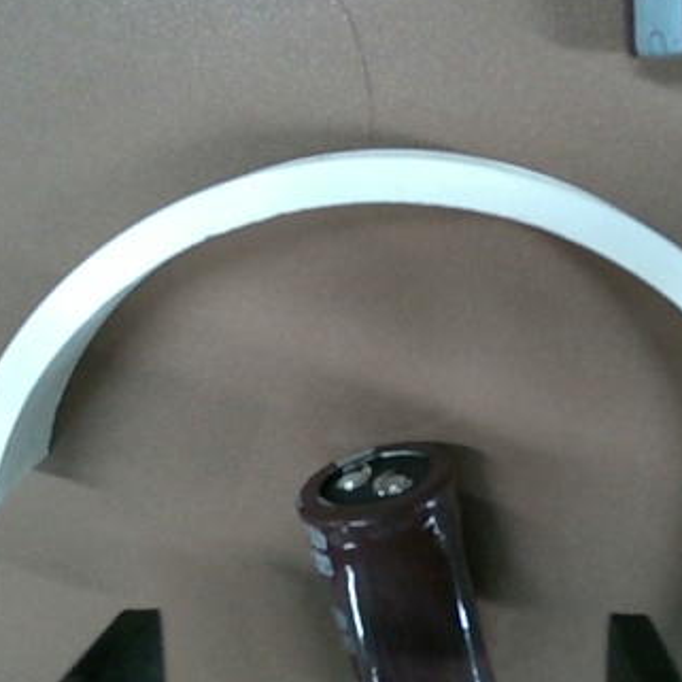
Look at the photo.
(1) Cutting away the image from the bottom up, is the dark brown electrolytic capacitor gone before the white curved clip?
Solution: yes
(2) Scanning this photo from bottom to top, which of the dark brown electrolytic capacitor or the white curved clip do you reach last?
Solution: the white curved clip
